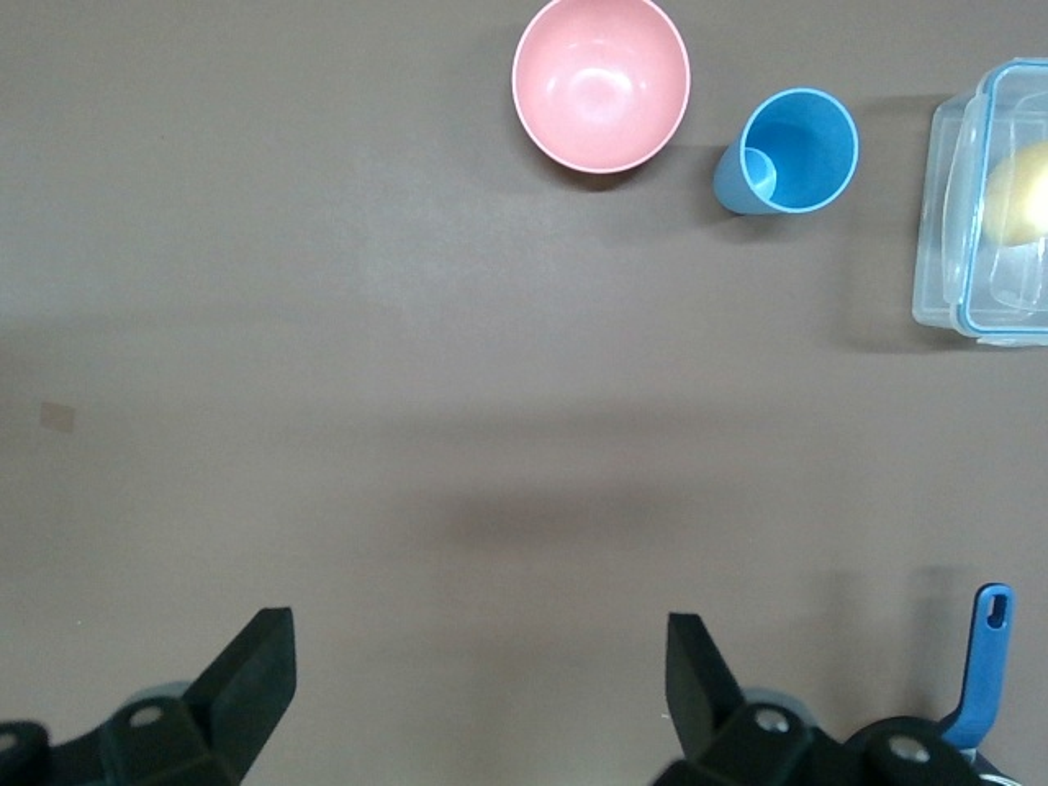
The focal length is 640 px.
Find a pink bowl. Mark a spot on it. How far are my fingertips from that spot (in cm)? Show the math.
Where the fingertips would meet: pixel (486, 626), depth ≈ 16.4 cm
Pink bowl: pixel (601, 74), depth ≈ 51.3 cm
Ahead = object depth − fingertip depth = 51.3 − 16.4 = 34.9 cm
Right of the fingertips ≈ 7.1 cm
Down from the fingertips ≈ -32.1 cm
Distance = √(ahead² + right² + down²) = √(34.9² + 7.1² + (-32.1)²) = 47.9 cm
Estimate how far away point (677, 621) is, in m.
0.14
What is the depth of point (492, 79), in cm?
52.6
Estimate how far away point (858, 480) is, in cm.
58.1
